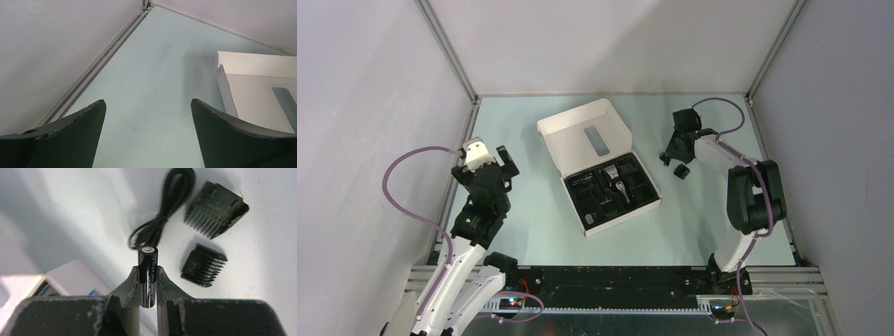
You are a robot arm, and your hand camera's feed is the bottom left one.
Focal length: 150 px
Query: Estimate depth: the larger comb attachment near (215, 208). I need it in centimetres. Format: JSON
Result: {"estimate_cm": 15.8}
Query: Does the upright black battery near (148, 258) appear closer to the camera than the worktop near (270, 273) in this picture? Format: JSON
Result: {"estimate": true}
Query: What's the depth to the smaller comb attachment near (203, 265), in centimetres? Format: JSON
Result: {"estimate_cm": 18.4}
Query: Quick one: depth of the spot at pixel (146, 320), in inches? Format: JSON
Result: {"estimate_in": 9.6}
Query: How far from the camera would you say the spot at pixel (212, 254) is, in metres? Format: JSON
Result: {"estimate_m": 0.179}
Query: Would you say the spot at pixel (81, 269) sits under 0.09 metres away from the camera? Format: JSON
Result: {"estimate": false}
